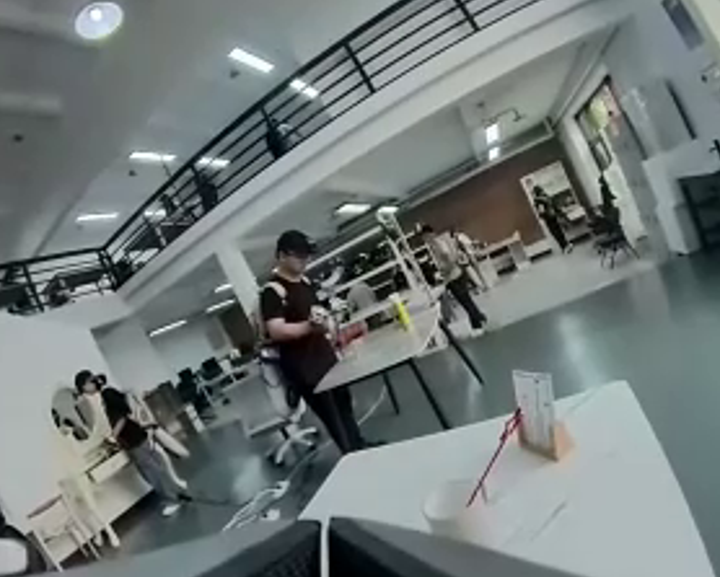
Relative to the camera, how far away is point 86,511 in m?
2.813

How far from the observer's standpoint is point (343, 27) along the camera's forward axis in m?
4.494

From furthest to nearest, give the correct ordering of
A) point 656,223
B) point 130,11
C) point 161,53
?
point 161,53 > point 130,11 > point 656,223

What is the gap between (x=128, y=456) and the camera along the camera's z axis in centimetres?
314.7

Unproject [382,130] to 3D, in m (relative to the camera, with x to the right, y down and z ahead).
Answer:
(0.246, -1.704, 4.131)

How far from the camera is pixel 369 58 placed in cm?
416.7

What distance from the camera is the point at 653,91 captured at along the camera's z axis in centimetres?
322.4

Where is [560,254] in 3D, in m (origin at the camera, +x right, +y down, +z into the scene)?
(3.042, -0.552, 5.673)

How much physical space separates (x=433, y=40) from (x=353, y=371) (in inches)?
145.95

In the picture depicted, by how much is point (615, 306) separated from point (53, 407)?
17.972 ft

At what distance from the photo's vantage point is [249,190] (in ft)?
15.393

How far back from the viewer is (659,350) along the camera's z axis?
213.3cm

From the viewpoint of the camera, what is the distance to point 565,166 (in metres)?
5.620

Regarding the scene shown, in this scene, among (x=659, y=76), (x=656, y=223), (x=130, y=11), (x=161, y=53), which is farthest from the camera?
(x=161, y=53)

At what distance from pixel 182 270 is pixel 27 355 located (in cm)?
246.0

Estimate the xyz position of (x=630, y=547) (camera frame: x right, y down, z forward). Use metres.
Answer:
(0.328, 0.294, 0.355)

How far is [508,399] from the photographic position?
2.547m

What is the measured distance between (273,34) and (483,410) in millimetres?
5215

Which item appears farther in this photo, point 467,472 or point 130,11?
point 130,11

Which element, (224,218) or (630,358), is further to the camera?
(224,218)

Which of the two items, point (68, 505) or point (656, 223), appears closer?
point (68, 505)

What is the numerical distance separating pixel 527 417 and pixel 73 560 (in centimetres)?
418.5

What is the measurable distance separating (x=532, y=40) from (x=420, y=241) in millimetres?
2733
